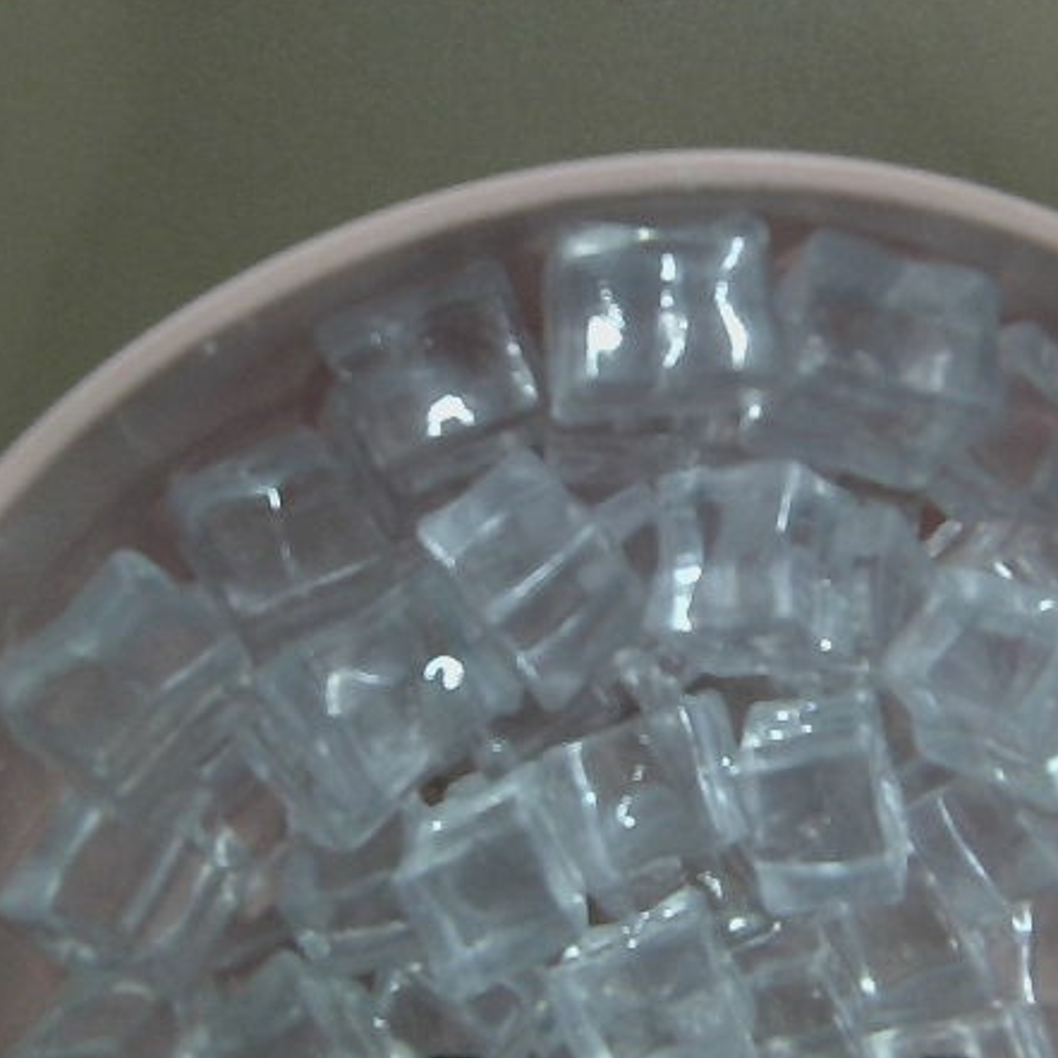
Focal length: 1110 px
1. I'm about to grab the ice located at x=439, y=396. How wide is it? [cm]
2.6 cm.
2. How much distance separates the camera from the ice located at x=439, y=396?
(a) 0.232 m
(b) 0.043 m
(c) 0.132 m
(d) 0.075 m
(c) 0.132 m
